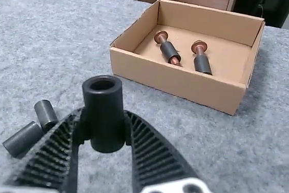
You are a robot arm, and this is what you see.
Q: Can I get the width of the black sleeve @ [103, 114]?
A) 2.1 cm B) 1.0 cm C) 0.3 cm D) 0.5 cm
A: A
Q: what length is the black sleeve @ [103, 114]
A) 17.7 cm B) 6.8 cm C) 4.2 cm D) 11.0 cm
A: C
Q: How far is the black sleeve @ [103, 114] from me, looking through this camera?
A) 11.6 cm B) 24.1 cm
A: A
